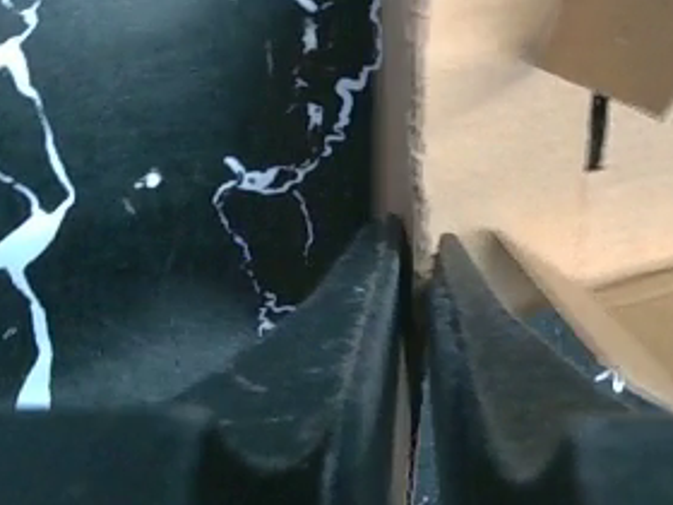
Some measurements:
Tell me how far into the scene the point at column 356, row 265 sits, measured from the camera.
About 123 millimeters from the camera.
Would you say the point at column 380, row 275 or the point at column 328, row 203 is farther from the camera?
The point at column 328, row 203, it's more distant.
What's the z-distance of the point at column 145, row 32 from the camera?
The camera is 159 millimeters from the point at column 145, row 32.
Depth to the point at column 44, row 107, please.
Roughly 158 millimeters.
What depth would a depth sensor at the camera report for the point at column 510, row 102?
The camera is 179 millimeters from the point at column 510, row 102.
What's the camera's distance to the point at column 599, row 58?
158 millimeters or so.
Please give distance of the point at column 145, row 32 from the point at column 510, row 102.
Around 69 millimeters, point to point.
